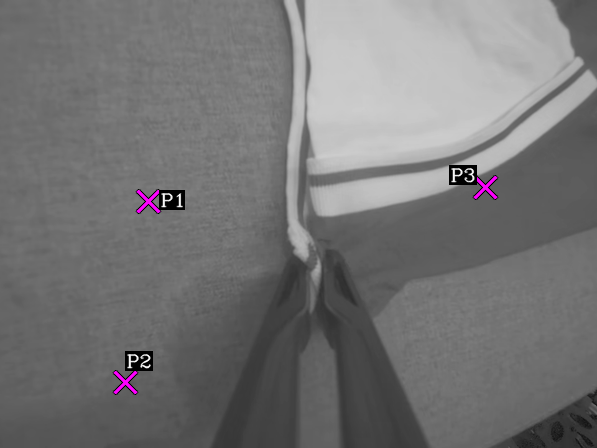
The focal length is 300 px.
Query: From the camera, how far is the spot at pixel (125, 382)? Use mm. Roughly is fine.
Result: around 94 millimetres
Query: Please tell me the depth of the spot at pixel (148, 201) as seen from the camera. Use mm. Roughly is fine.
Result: around 101 millimetres
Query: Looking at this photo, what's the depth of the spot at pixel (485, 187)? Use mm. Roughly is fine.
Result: around 128 millimetres
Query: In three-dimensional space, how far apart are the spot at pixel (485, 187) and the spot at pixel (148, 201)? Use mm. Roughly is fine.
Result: around 133 millimetres
